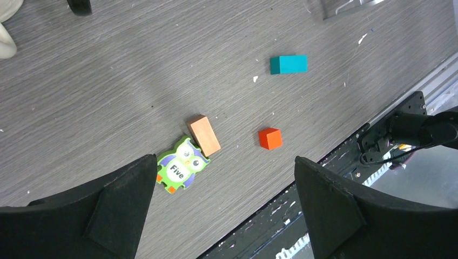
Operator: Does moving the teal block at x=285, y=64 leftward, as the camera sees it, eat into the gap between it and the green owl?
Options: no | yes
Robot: yes
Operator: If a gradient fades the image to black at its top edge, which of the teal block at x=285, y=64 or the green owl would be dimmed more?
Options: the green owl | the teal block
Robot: the teal block
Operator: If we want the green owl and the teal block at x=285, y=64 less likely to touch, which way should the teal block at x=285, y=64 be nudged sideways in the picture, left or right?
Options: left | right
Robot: right
